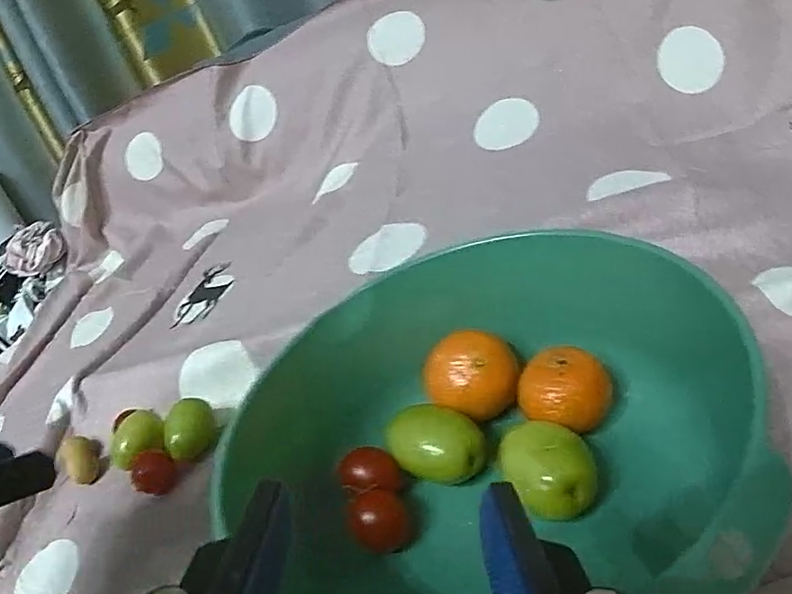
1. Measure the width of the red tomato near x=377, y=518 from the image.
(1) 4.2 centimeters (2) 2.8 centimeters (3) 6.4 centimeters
2
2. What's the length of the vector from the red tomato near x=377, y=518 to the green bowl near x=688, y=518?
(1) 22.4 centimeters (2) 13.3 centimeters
2
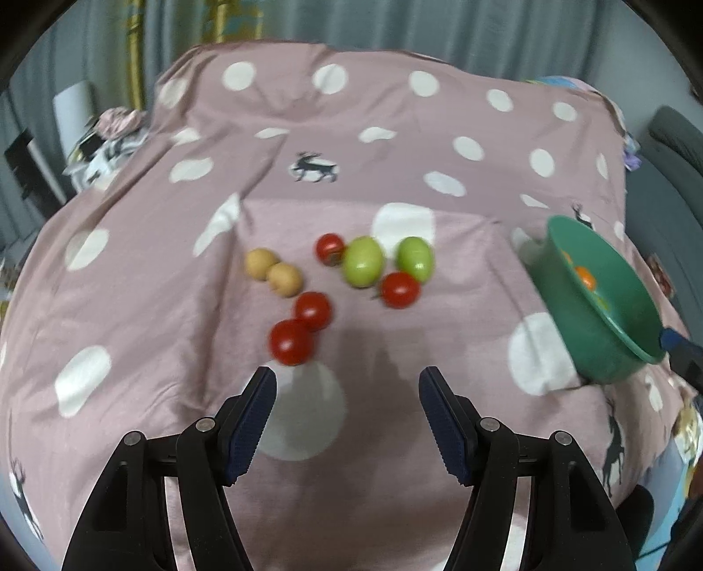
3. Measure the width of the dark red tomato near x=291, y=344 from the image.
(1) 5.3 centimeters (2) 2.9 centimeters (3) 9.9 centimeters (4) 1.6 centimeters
2
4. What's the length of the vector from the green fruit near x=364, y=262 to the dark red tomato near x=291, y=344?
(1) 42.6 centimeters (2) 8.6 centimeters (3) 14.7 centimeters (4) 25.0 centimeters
2
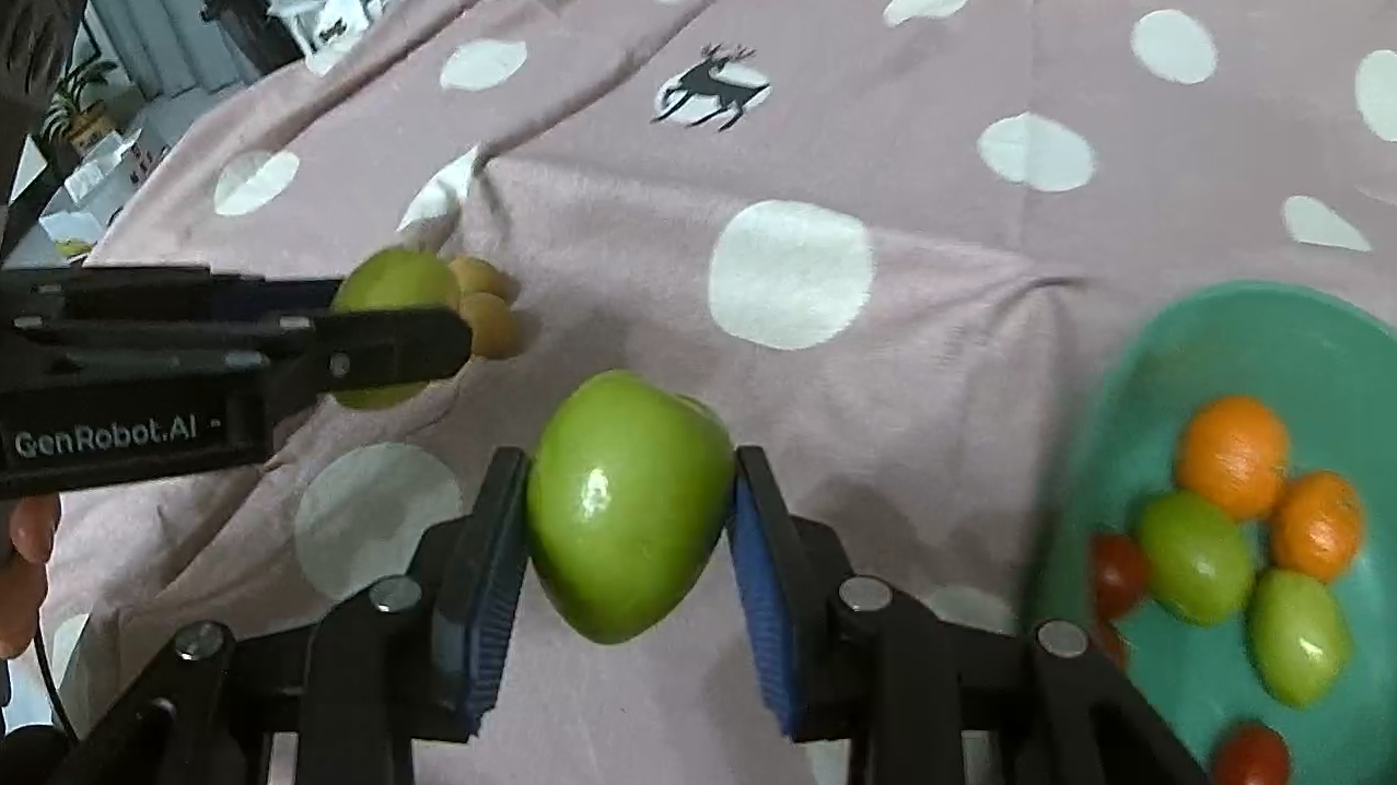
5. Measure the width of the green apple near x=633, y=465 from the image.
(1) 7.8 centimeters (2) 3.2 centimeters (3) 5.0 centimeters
2
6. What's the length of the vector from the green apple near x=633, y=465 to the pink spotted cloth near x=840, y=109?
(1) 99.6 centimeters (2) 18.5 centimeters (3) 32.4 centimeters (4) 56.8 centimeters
3
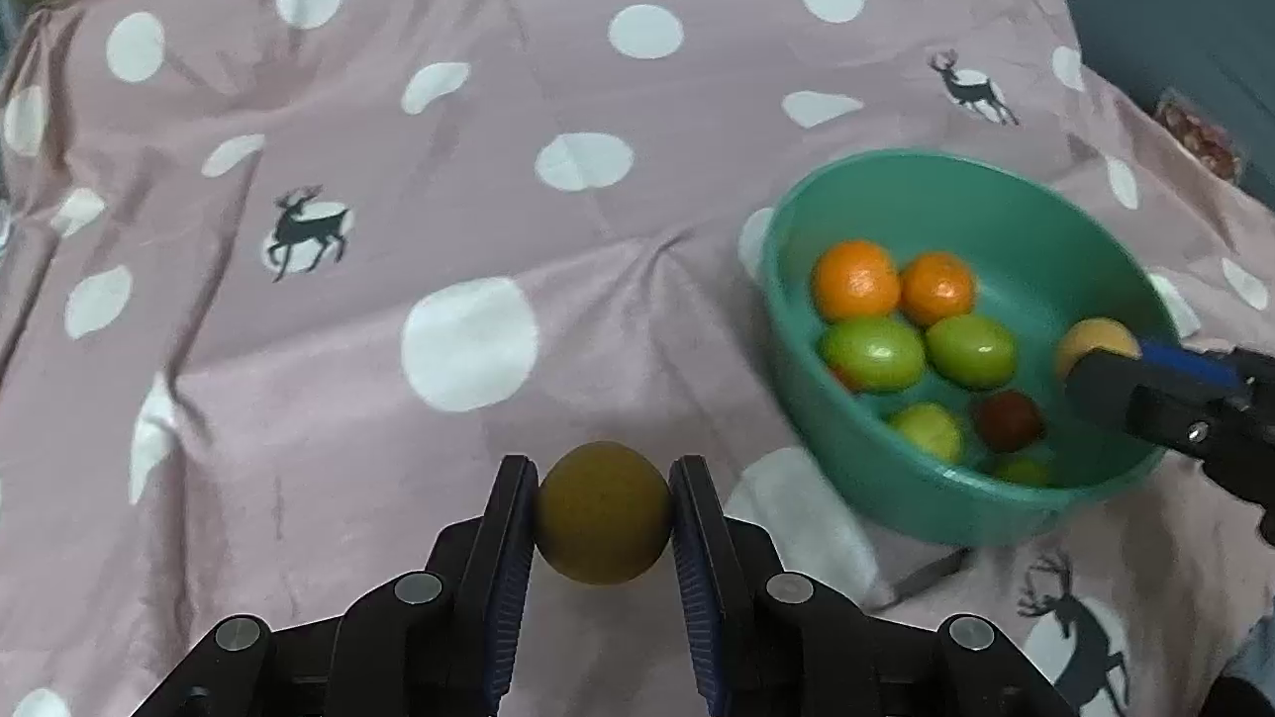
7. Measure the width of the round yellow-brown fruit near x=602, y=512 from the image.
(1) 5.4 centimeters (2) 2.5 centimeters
2
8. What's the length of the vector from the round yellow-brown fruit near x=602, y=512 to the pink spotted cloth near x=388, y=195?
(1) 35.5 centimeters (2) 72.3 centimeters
1
